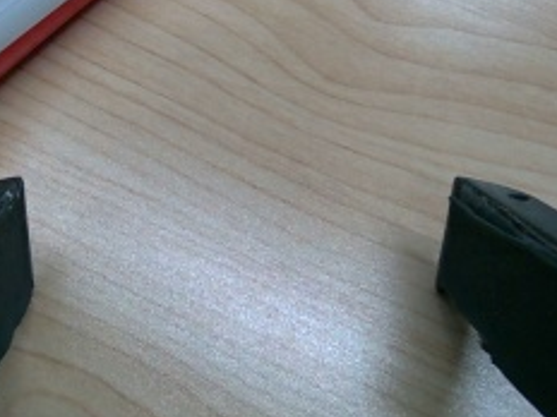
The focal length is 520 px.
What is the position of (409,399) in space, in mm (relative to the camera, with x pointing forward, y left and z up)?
(102, -23, -35)

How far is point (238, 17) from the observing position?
136 millimetres

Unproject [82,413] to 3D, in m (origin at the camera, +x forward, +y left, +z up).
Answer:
(0.092, 0.035, -0.037)

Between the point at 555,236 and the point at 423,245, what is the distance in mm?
42

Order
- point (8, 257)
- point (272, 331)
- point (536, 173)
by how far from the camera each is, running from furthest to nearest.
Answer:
1. point (536, 173)
2. point (272, 331)
3. point (8, 257)

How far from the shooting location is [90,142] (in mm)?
114

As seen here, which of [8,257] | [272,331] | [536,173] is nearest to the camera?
[8,257]

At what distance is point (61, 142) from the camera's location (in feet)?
0.371

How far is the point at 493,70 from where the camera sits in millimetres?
139

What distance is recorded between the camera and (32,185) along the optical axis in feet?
0.354

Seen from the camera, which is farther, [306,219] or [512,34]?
[512,34]

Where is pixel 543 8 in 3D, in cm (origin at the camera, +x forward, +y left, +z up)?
(15.1, -7.0, 5.4)

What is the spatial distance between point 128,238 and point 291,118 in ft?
0.155

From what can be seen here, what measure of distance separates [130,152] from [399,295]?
6.4 cm

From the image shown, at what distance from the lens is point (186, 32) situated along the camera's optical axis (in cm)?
13.1

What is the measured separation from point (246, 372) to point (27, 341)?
4.2 cm

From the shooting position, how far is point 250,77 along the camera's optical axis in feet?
0.419

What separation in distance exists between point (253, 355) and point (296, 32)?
3.24 inches

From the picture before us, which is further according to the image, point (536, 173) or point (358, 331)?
point (536, 173)

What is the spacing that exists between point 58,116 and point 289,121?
55 mm

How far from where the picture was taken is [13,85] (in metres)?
0.118

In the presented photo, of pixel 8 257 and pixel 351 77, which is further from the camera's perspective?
pixel 351 77

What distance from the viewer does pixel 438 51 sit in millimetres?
139
